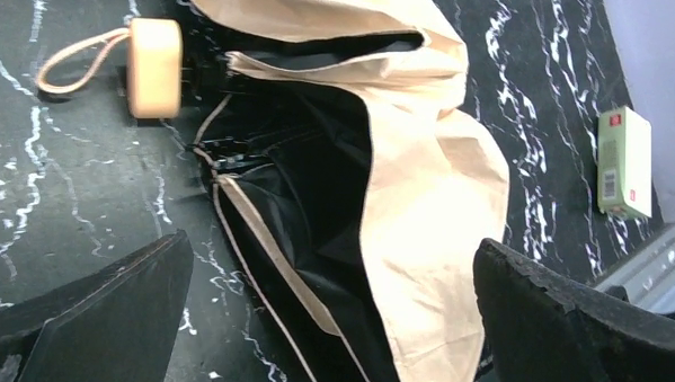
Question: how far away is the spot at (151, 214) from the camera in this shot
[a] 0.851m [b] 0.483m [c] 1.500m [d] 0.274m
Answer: [d]

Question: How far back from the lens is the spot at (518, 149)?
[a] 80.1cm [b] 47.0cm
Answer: [b]

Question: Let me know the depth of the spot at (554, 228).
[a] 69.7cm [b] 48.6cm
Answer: [b]

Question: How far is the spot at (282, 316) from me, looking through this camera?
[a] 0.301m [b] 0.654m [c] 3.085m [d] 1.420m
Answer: [a]

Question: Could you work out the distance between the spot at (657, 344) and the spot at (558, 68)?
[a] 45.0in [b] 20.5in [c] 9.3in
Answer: [b]

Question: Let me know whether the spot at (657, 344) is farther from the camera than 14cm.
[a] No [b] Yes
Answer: [a]

